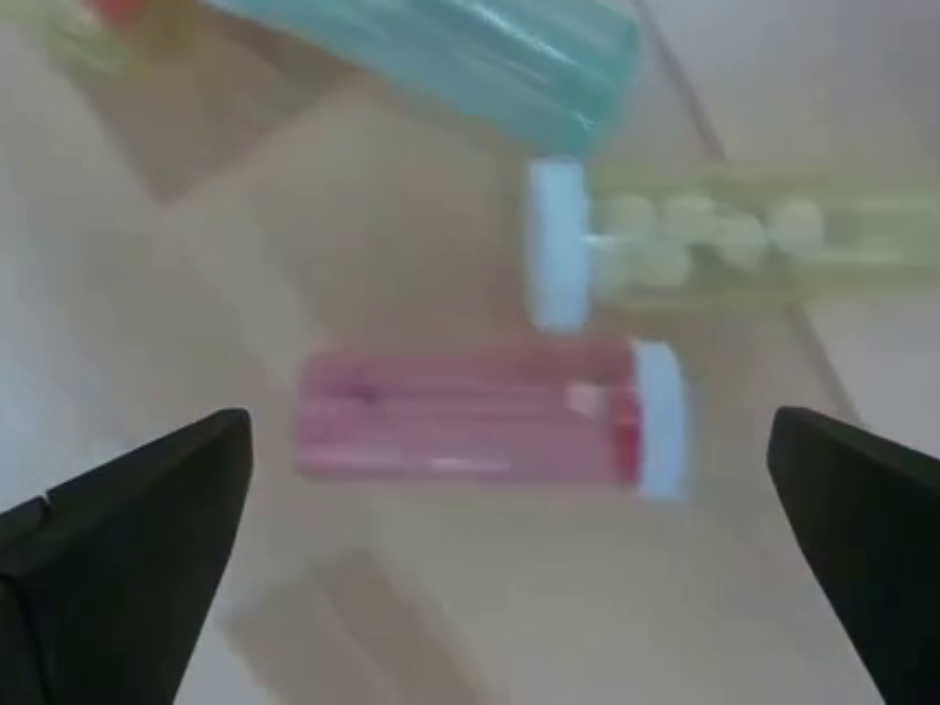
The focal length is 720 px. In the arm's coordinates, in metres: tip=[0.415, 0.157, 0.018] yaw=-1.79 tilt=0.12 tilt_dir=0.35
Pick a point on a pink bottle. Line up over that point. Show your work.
Pink bottle: pixel (553, 410)
Spot straight below the gripper: (509, 376)
Gap right in the image ≈ 0.009 m
Gap up in the image ≈ -0.006 m
Image right, in the arm's axes = (cos(yaw), sin(yaw)) = (cos(-1.79), sin(-1.79)) = (-0.217, -0.976)
Image up, in the arm's axes = (-sin(yaw), cos(yaw)) = (0.976, -0.217)
Move = gap right · image right + gap up · image up = 0.009 · (-0.217, -0.976) + (-0.006) · (0.976, -0.217) = (-0.008, -0.007) m
Goal = tip + move = (0.415, 0.157) + (-0.008, -0.007) = (0.407, 0.150) m
Length of the move = √((-0.008)² + (-0.007)²) = 0.011 m
Already lined up (within 0.02 m)? 0.011 < 0.02, so yes
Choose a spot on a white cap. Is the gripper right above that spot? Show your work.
White cap: pixel (558, 194)
Spot straight below the gripper: (509, 376)
Gap right in the image ≈ 0.006 m
Gap up in the image ≈ 0.035 m
Image right, in the arm's axes = (cos(yaw), sin(yaw)) = (cos(-1.79), sin(-1.79)) = (-0.217, -0.976)
Image up, in the arm's axes = (-sin(yaw), cos(yaw)) = (0.976, -0.217)
Move = gap right · image right + gap up · image up = 0.006 · (-0.217, -0.976) + 0.035 · (0.976, -0.217) = (0.033, -0.013) m
Goal = tip + move = (0.415, 0.157) + (0.033, -0.013) = (0.448, 0.144) m
Length of the move = √(0.033² + (-0.013)²) = 0.035 m
Lined up (within 0.02 m)? 0.035 ≥ 0.02, so no
